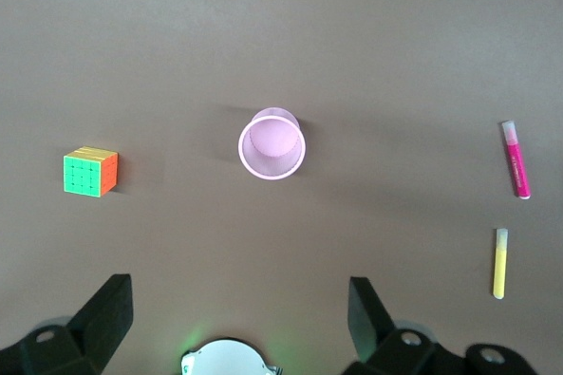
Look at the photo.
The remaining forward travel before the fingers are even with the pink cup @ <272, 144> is 42.7 cm.
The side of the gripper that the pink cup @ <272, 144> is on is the right.
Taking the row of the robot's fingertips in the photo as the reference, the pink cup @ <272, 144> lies above it.
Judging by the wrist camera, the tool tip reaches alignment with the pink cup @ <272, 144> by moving up.
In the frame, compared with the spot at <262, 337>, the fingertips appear higher.
